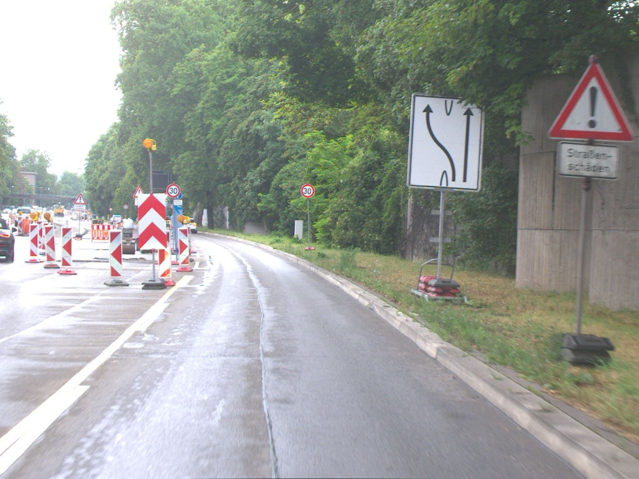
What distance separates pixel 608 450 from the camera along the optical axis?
326 inches

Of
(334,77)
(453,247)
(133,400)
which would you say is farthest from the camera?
(334,77)

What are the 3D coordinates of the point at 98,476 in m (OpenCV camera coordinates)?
(-1.30, 1.38, 8.01)

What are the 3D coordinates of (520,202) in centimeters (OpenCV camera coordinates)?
(472, -87, 3216)

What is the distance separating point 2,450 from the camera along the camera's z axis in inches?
350

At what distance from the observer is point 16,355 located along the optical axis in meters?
14.8

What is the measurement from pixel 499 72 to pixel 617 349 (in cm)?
810

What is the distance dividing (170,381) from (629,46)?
12.1m

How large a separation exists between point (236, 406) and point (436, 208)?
35.0m

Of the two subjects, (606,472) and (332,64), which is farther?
(332,64)

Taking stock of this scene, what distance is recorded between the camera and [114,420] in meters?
10.1

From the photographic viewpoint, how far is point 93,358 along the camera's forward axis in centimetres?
1447

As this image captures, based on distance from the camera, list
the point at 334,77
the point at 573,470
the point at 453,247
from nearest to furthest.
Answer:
the point at 573,470
the point at 453,247
the point at 334,77

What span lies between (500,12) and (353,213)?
4094 cm

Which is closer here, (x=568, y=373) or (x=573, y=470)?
(x=573, y=470)

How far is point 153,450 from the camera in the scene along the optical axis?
8.96 meters

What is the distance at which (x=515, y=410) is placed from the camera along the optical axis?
1074cm

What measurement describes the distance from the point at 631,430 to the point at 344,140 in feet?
185

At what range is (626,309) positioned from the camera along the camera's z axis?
73.5ft

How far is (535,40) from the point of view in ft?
76.0

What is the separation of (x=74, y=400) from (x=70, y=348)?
167 inches

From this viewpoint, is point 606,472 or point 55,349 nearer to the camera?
point 606,472

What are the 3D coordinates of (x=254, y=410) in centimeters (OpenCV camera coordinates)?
(-51, 135, 1083)
